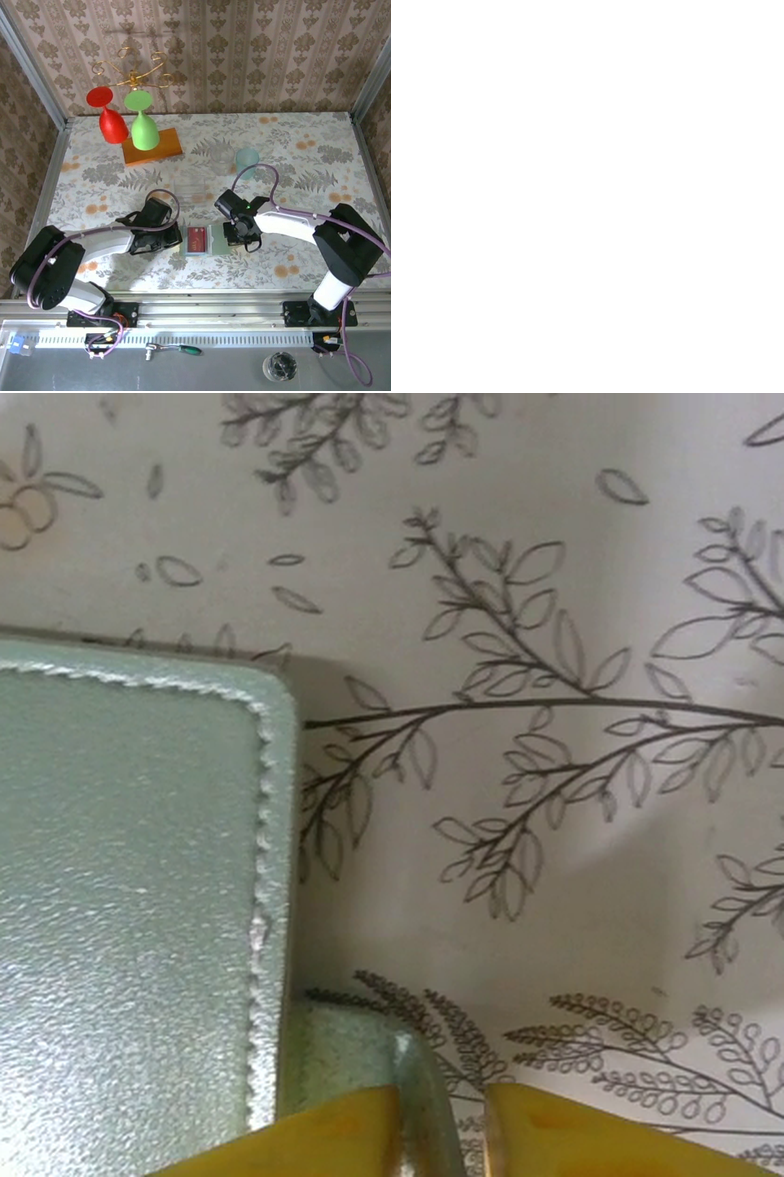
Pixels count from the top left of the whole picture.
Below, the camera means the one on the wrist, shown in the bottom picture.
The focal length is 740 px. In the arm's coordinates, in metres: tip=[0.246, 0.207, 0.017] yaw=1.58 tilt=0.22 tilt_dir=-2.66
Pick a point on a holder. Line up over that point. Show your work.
Holder: at (57, 921)
Spot straight below the gripper: (443, 1121)
Offset right in the image ≈ -0.048 m
Offset up in the image ≈ 0.026 m
Image right, in the arm's axes = (cos(yaw), sin(yaw)) = (cos(1.58), sin(1.58)) = (-0.009, 1.000)
Image up, in the arm's axes = (-sin(yaw), cos(yaw)) = (-1.000, -0.009)
Move = offset right · image right + offset up · image up = -0.048 · (-0.009, 1.000) + 0.026 · (-1.000, -0.009) = (-0.026, -0.048) m
Goal = tip + move = (0.246, 0.207) + (-0.026, -0.048) = (0.220, 0.159) m
Distance to move = √((-0.026)² + (-0.048)²) = 0.055 m
Lined up to begin with (within 0.02 m)? 0.055 ≥ 0.02, so no
